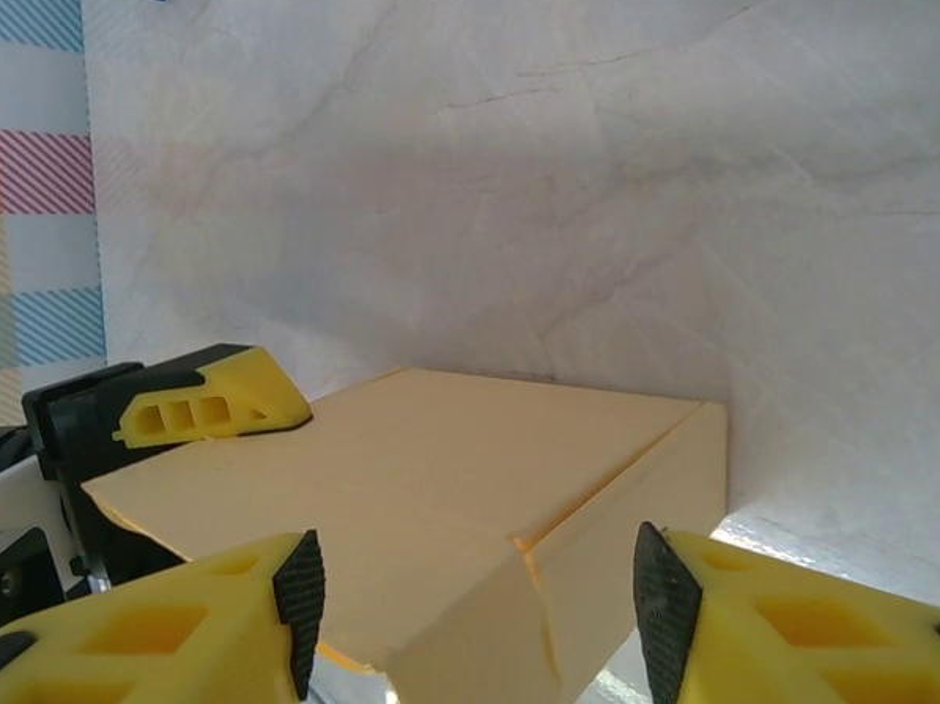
Give the straight-line distance between the yellow-orange thin cardboard paper box at 477,506 and the tool tip.
A: 5 centimetres
B: 21 centimetres
C: 41 centimetres
D: 11 centimetres
A: 5 centimetres
